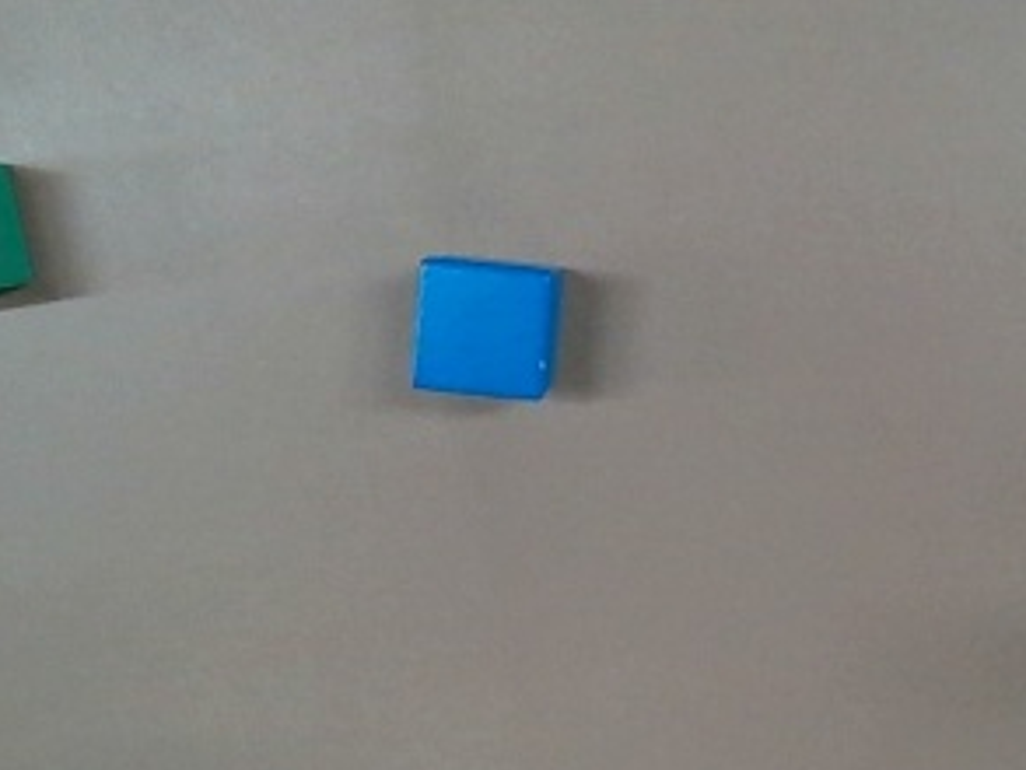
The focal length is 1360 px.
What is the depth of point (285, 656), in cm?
57.9
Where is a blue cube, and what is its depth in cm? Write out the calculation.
Pixel: (488, 330)
Endpoints: (415, 322), (557, 336)
Size in pixels = √((557 - 415)² + (336 - 322)²) = 143 px
Real size ≈ 5.4 cm
Distance from the camera = focal length · real size / size in pixels = 1360 · 5.4 / 143 = 51.4 cm
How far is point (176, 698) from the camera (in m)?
0.58
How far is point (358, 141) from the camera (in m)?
0.54
